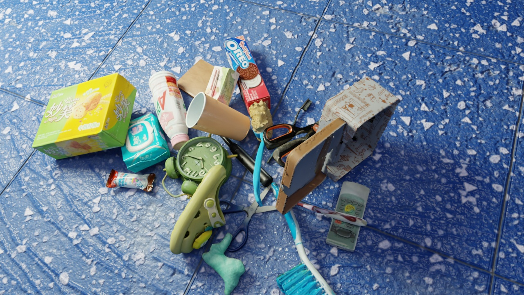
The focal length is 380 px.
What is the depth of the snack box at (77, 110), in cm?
85.3
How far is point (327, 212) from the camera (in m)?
0.72
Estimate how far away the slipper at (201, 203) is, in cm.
71.8
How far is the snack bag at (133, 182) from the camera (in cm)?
81.9
